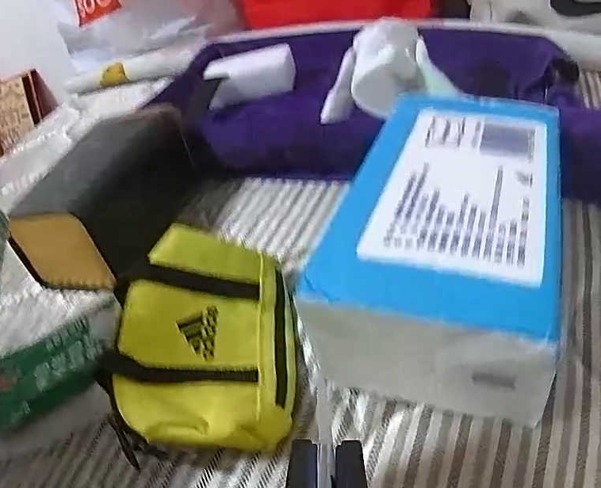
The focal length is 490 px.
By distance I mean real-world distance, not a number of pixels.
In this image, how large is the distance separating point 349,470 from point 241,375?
0.103 m

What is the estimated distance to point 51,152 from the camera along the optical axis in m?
0.505

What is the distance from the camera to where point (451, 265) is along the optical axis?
15.5cm

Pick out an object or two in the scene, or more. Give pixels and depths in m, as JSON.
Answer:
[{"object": "blue tissue pack", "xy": [451, 250], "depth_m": 0.160}]

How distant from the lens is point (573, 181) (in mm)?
249

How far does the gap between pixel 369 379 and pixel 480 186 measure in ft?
0.287

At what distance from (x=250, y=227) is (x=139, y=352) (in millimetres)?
126

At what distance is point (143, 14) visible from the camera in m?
0.537

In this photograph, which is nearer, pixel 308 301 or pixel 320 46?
pixel 308 301

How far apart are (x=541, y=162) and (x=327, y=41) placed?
32.2cm

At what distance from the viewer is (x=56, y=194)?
262 millimetres

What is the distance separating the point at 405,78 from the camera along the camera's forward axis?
0.978 feet

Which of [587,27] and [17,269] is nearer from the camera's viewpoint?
[17,269]

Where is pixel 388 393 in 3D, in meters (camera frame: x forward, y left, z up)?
(0.181, -0.034, -0.058)

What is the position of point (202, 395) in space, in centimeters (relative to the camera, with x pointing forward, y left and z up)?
(17.9, 3.8, -5.7)

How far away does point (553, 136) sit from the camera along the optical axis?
0.208 meters

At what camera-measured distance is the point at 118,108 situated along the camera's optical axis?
54.5cm

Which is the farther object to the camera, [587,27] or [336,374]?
[587,27]
